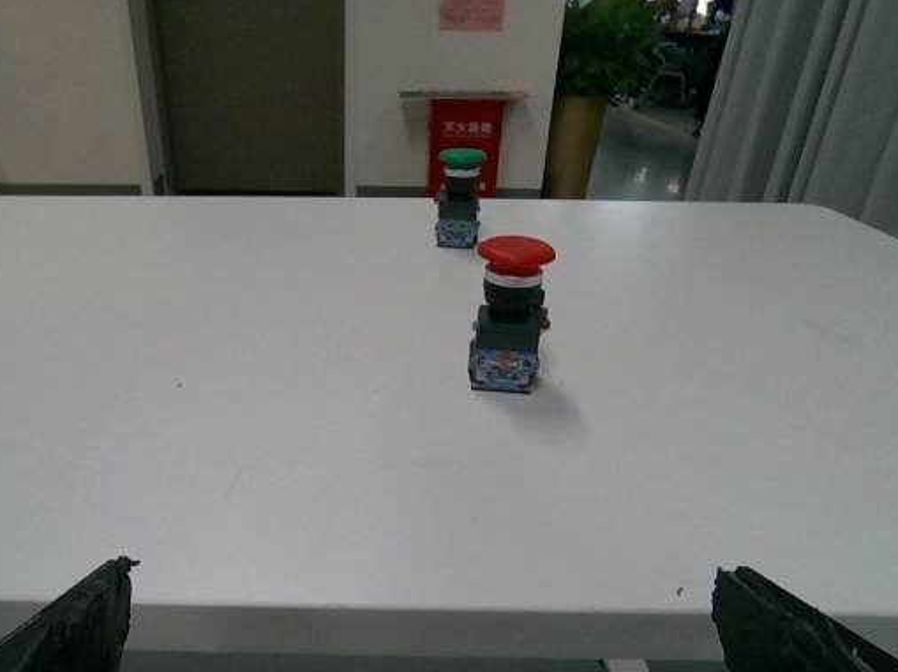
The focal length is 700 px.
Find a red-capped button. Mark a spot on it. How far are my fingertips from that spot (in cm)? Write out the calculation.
Where the fingertips would meet: at (410, 584), depth ≈ 10.0 cm
Red-capped button: at (514, 254), depth ≈ 33.4 cm
Forward = object depth − fingertip depth = 33.4 − 10.0 = 23.4 cm
Right of the fingertips ≈ 6.8 cm
Down from the fingertips ≈ -10.4 cm
Straight-line distance = √(forward² + right² + down²) = √(23.4² + 6.8² + (-10.4)²) = 26.5 cm
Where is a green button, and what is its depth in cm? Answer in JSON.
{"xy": [457, 157], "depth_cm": 56.4}
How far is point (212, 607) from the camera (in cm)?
24.4
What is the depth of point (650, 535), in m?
0.275
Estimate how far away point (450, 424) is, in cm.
34.4
